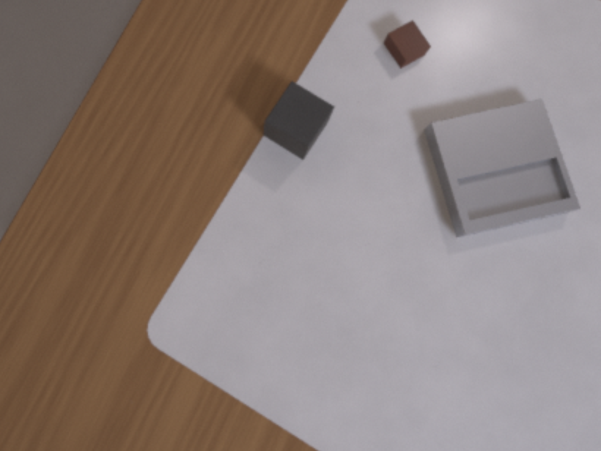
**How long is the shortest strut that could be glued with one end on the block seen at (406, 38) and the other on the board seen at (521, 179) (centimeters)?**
5.9

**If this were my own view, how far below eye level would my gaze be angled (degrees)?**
80

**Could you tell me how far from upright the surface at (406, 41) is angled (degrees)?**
90

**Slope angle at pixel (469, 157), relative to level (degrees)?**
0

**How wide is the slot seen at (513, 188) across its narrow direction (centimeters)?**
3.5

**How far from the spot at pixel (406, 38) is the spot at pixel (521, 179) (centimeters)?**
15.3

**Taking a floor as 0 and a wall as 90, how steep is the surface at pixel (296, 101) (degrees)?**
0

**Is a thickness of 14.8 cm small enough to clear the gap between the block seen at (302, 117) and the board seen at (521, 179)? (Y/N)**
N.

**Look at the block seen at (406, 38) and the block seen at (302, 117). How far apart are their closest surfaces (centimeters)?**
8.3

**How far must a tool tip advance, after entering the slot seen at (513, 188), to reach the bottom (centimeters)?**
0.7

